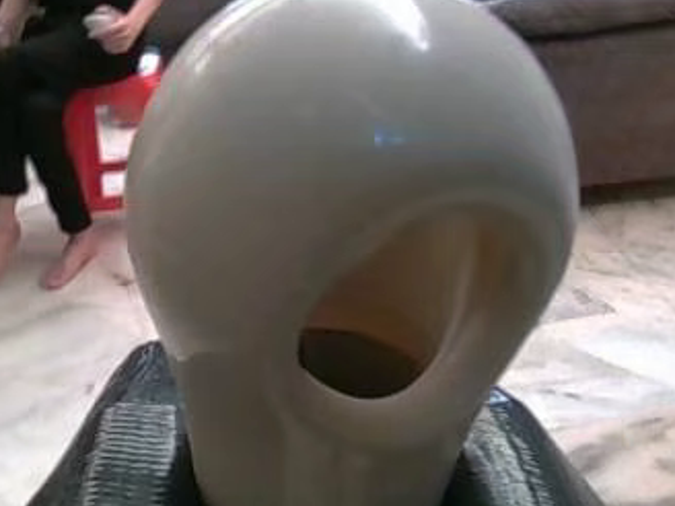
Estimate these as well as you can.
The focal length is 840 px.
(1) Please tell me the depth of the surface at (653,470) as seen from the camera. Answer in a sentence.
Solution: Its depth is about 1237mm.
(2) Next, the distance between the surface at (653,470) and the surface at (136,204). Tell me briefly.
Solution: Looks like 1298mm.
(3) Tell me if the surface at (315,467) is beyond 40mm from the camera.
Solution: yep
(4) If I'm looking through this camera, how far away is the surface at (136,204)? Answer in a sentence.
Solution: That's 66mm.
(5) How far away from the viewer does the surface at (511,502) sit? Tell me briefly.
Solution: Close to 71mm.
